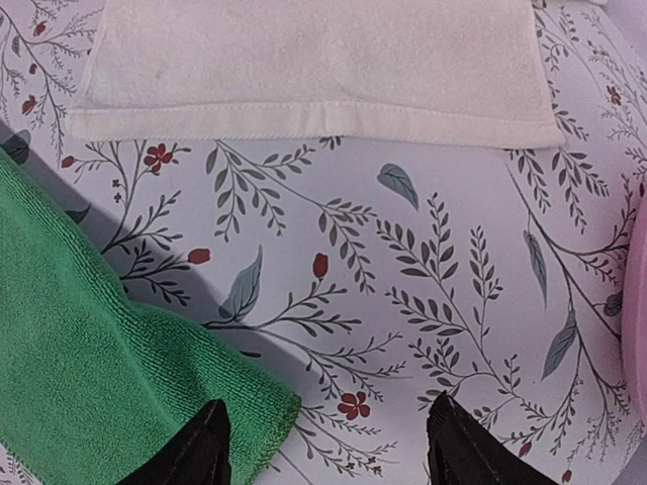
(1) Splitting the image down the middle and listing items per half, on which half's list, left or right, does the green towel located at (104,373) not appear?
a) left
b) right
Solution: b)
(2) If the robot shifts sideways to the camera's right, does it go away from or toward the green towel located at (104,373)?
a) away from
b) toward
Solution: a)
